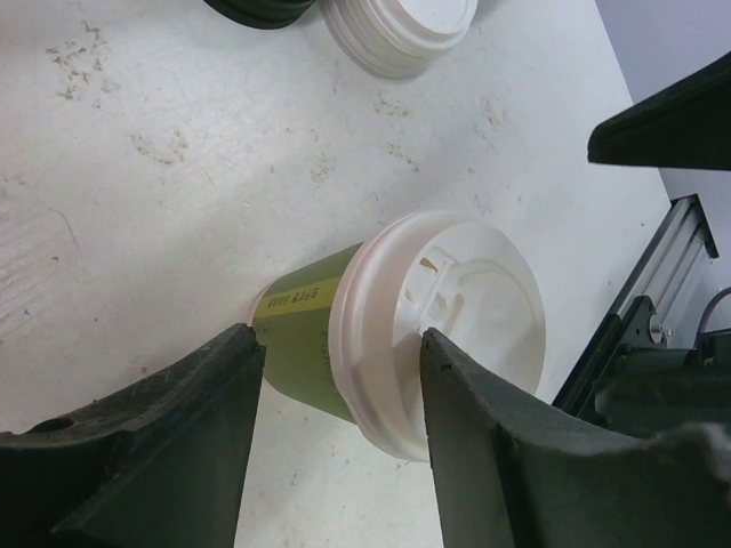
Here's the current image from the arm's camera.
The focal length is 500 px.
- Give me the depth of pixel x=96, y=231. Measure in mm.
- 209 mm
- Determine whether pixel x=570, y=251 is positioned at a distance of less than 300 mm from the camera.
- no
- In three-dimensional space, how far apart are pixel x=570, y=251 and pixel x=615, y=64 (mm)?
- 246 mm
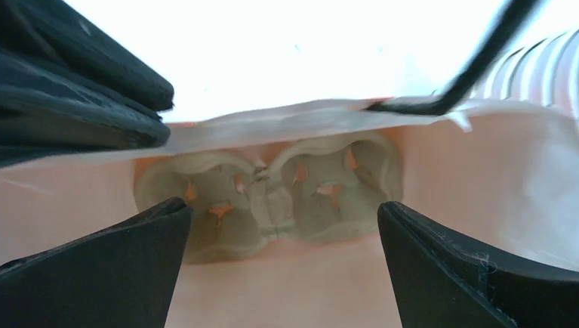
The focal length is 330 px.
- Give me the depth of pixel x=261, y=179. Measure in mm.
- 266 mm
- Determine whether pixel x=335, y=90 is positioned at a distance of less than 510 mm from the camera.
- yes
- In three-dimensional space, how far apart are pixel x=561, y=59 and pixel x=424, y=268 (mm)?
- 163 mm
